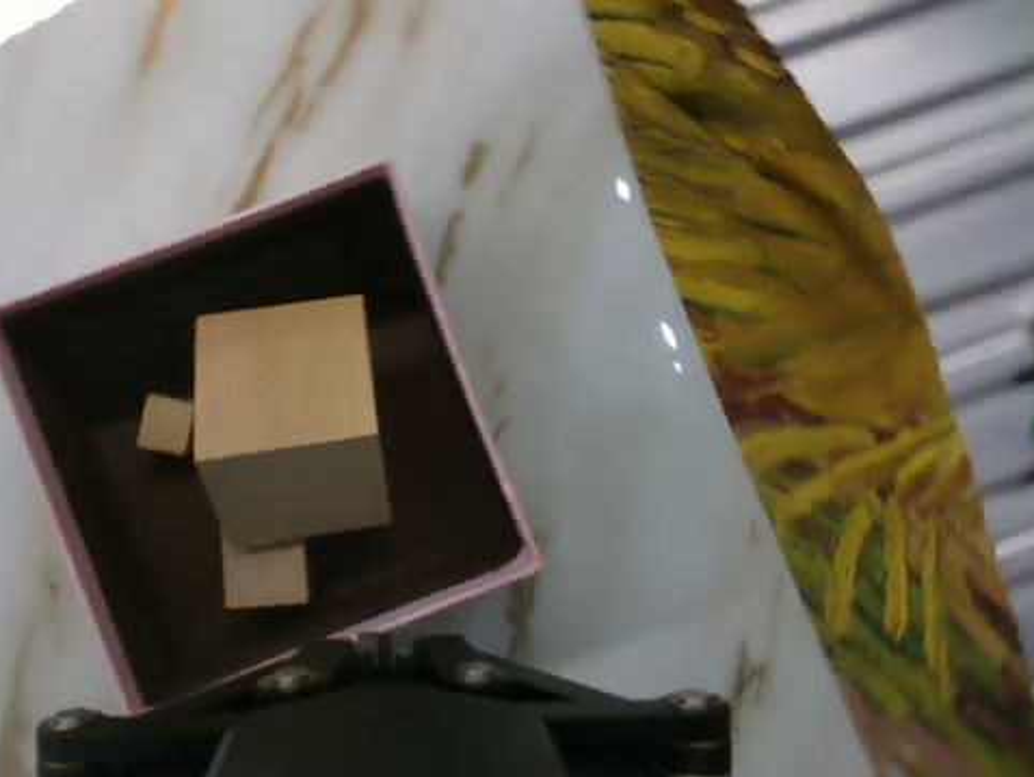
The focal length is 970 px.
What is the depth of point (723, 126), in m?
0.386
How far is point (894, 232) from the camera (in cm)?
39.3
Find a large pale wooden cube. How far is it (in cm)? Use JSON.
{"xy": [288, 446], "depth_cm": 30.8}
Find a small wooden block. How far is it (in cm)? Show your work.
Pixel: (167, 414)
Edges: (161, 450), (171, 399)
Size in pixels = √((171 − 161)² + (450 − 399)²) = 52 px
True size ≈ 2.0 cm
Distance = focal length × true size ÷ size in pixels = 970 × 2.0 ÷ 52 = 37.3 cm
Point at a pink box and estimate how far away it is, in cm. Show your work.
Pixel: (89, 343)
Edges: (57, 521), (459, 366)
Size in pixels = √((459 − 57)² + (521 − 366)²) = 431 px
True size ≈ 15.9 cm
Distance = focal length × true size ÷ size in pixels = 970 × 15.9 ÷ 431 = 35.8 cm
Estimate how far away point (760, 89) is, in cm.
37.6
